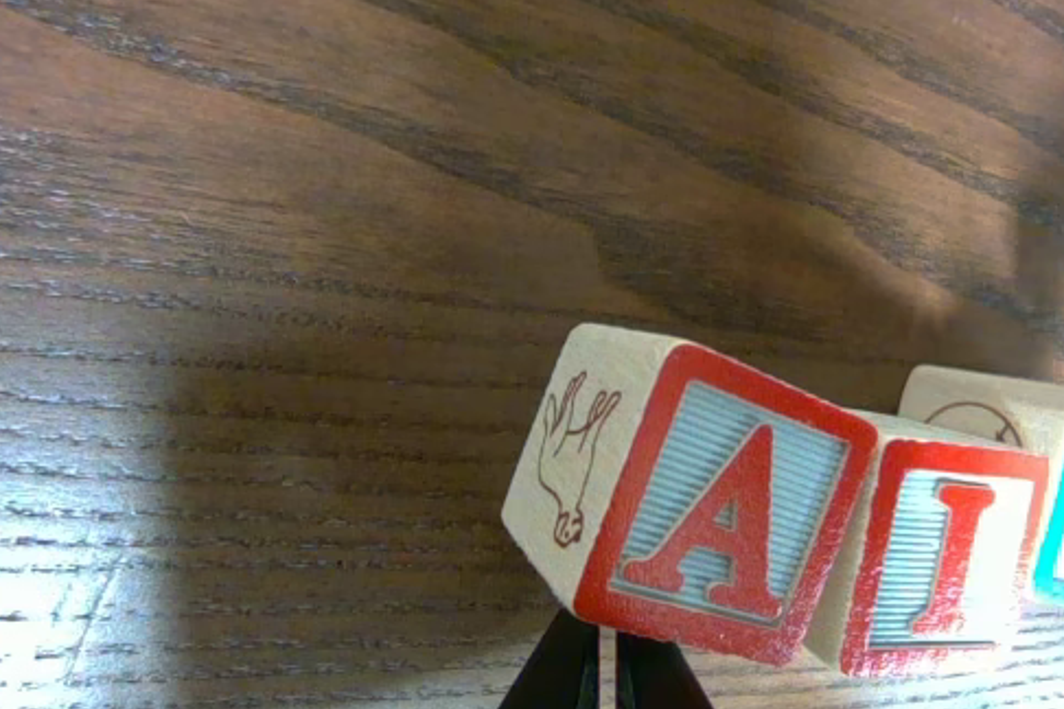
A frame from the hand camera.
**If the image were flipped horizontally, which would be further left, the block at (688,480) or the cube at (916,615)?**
the cube

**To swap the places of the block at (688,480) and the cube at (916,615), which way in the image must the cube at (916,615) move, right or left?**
left

